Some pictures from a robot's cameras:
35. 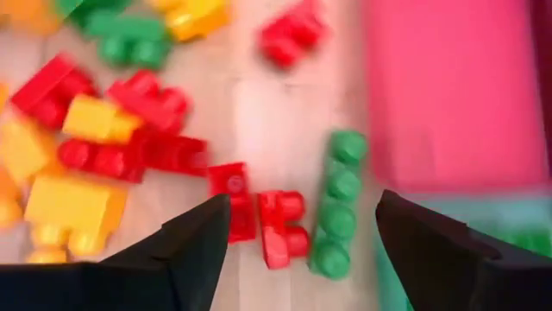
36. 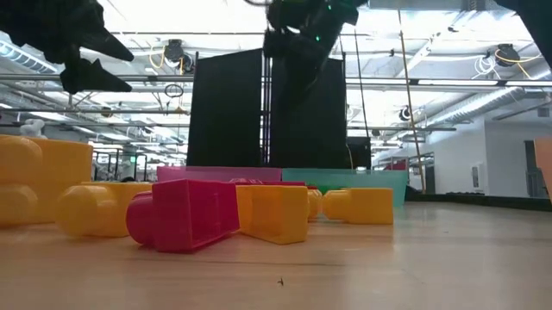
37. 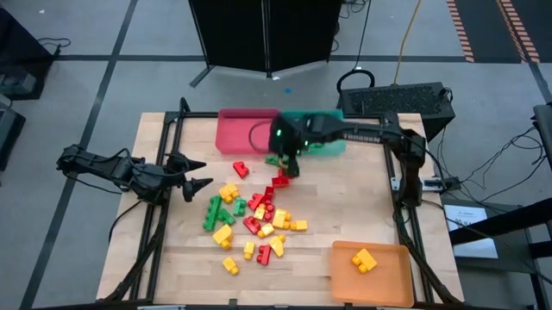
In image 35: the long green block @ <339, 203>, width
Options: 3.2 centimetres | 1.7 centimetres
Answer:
3.2 centimetres
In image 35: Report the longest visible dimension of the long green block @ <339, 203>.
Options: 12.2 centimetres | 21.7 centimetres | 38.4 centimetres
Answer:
12.2 centimetres
